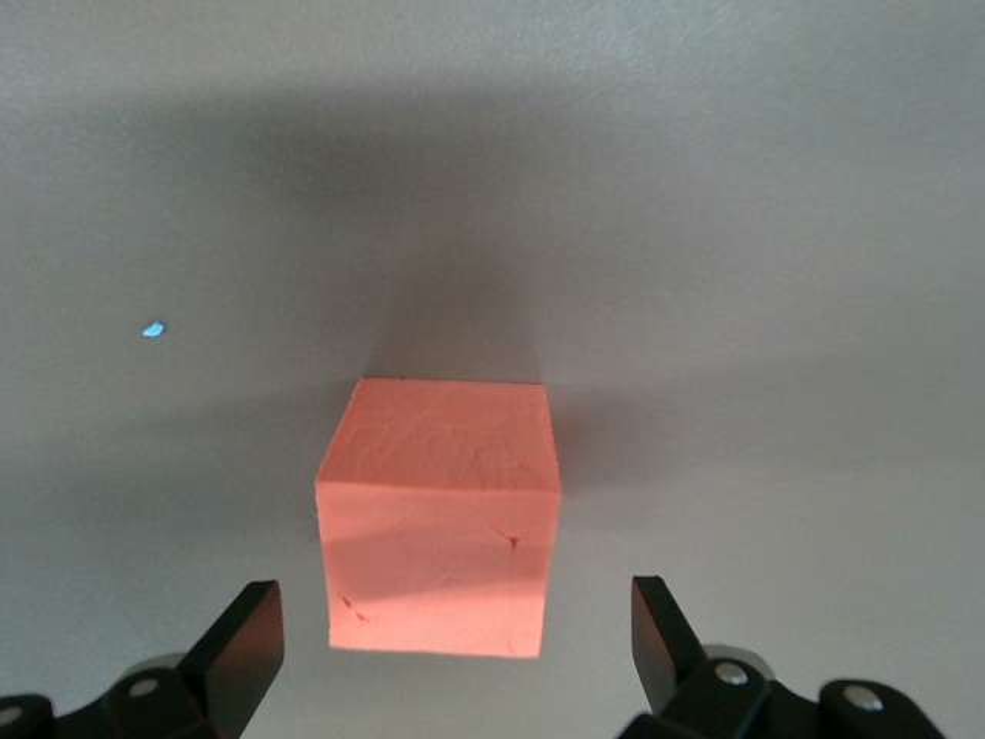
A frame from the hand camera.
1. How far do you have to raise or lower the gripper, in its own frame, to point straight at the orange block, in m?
0.032 up
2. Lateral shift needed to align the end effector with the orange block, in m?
0.004 to the left
